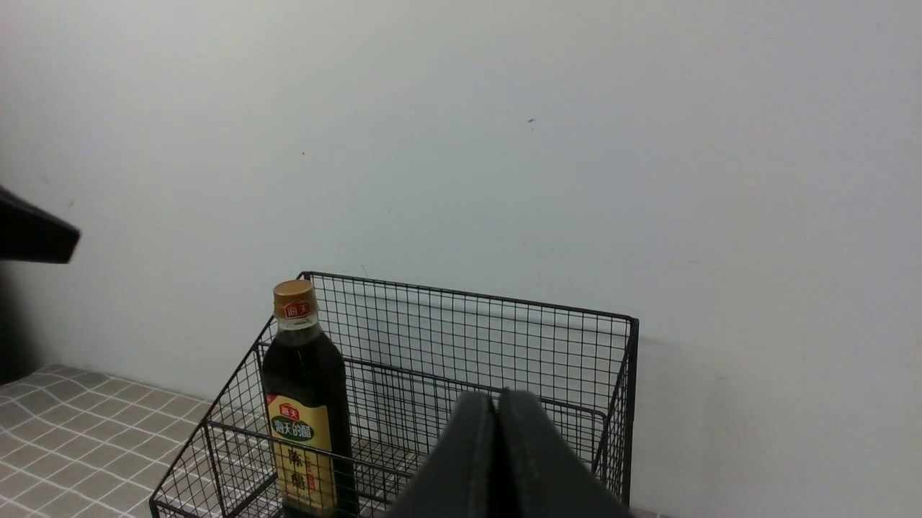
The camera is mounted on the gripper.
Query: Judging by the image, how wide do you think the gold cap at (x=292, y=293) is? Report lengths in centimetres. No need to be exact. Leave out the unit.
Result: 3
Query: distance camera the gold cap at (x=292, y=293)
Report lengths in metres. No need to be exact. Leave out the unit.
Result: 0.55
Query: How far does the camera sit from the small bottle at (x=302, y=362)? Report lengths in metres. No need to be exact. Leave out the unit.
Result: 0.56
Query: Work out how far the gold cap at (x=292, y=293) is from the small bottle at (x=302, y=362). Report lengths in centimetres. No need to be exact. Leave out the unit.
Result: 6
